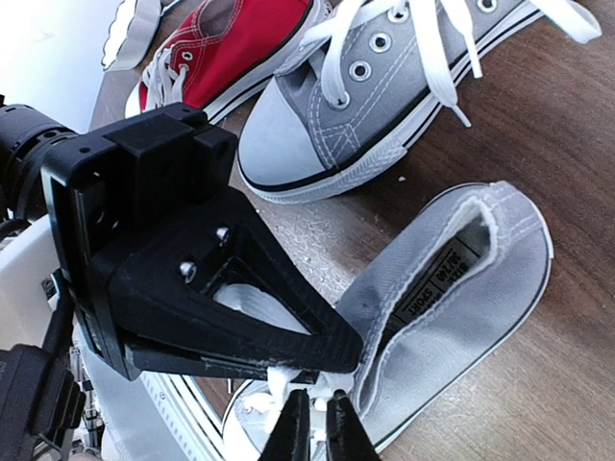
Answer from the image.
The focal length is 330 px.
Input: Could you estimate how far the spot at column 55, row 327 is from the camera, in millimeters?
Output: 72
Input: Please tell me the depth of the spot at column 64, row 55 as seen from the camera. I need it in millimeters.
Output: 471
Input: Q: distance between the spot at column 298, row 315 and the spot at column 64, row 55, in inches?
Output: 28.9
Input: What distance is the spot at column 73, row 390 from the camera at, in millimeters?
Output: 64
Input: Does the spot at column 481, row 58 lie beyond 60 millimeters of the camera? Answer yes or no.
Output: yes
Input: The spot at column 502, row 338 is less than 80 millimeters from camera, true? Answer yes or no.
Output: no
